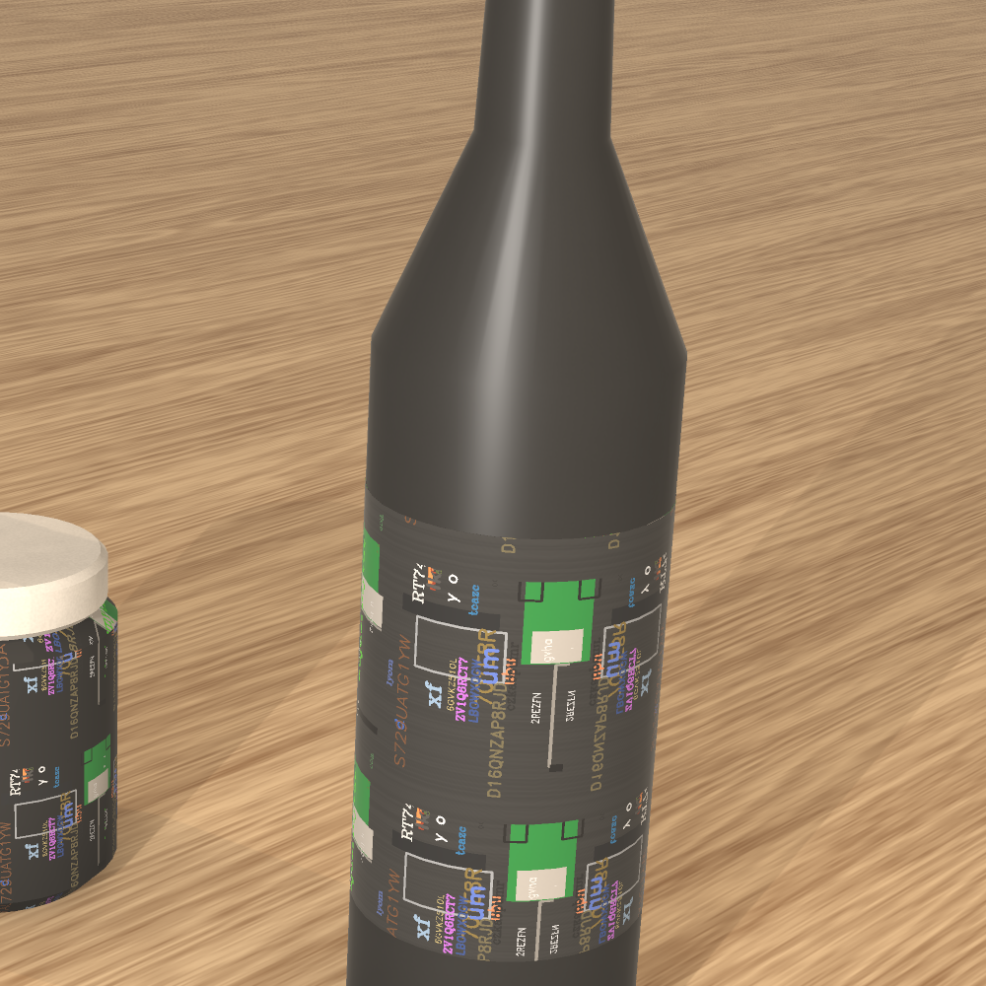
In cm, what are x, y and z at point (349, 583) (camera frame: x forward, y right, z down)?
(94.7, -5.5, 3.5)

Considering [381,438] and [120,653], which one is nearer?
[381,438]

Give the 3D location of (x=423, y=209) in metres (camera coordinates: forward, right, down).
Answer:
(1.591, -0.045, -0.184)

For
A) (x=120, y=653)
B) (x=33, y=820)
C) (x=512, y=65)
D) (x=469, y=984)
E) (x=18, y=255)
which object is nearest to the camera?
(x=512, y=65)

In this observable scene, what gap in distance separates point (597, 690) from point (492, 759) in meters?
0.030

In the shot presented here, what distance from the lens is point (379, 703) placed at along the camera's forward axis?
596 millimetres

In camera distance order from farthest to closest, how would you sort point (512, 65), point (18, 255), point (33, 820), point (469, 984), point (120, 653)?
1. point (18, 255)
2. point (120, 653)
3. point (33, 820)
4. point (469, 984)
5. point (512, 65)

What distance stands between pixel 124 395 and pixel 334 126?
2.377 ft

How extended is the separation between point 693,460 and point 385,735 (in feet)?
1.769

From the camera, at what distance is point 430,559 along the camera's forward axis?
1.876 ft

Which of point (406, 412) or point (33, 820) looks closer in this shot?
point (406, 412)

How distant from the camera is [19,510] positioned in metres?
1.006

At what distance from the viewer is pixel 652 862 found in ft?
2.427

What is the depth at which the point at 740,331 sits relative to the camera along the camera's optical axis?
134.0 centimetres

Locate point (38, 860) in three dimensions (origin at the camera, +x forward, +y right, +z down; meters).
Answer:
(0.682, -0.126, 0.102)

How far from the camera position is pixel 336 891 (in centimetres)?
71.2

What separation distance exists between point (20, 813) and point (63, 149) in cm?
110.3

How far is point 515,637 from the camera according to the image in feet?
1.874

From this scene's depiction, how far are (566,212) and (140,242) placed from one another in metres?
0.939

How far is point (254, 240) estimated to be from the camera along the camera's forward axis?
58.42 inches

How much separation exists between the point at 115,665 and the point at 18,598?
0.047 metres

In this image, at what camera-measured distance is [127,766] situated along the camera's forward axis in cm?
78.3
